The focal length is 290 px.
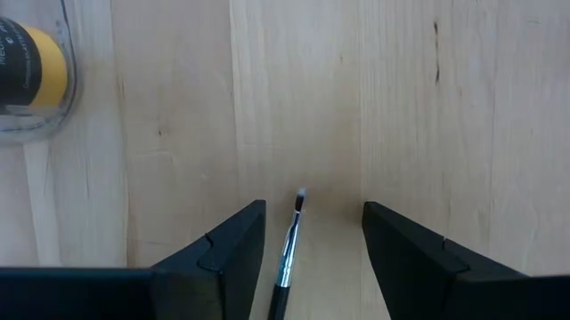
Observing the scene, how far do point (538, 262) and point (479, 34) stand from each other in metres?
0.085

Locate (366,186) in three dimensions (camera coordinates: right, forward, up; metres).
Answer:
(0.030, 0.108, -0.009)

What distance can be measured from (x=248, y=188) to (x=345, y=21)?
0.071m

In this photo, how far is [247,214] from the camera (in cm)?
8.9

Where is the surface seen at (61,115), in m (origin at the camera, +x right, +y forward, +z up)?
(-0.093, 0.117, 0.020)

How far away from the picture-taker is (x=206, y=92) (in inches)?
4.38

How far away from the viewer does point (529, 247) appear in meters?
0.104

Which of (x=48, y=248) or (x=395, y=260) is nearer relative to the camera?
(x=395, y=260)

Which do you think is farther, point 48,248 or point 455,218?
point 48,248

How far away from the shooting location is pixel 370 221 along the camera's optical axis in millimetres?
98

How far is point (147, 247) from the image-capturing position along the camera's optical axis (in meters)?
0.121

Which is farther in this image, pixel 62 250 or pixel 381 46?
pixel 62 250

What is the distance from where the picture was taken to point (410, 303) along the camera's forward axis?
0.073 m

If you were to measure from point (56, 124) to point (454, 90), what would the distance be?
0.513ft

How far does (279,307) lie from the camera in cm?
11.6

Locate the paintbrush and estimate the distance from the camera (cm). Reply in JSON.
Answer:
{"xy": [289, 249], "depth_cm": 11.4}

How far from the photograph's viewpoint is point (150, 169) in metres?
0.117

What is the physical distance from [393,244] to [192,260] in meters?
0.054
